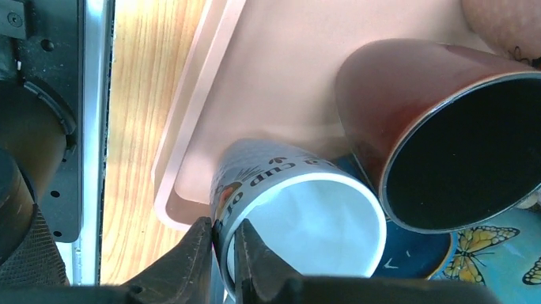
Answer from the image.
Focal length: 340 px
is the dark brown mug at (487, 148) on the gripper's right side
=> Yes
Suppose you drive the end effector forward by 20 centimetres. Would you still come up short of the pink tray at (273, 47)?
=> No
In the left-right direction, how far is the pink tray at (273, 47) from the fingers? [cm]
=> That's 3.2 centimetres right.
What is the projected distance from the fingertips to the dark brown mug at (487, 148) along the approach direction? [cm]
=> Close to 2.2 centimetres.
